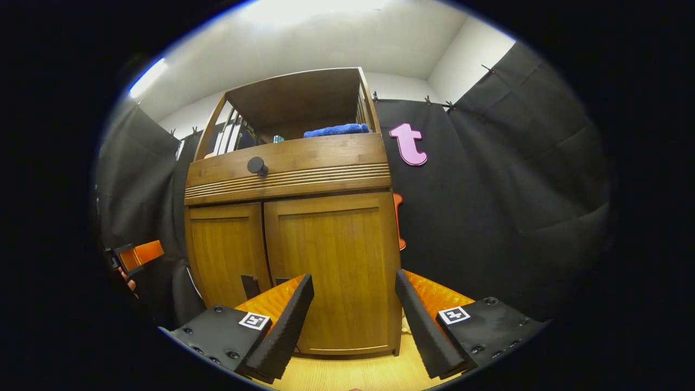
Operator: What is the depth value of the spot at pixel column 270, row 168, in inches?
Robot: 16.0 in
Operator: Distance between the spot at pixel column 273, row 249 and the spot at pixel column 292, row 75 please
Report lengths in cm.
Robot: 76.8 cm
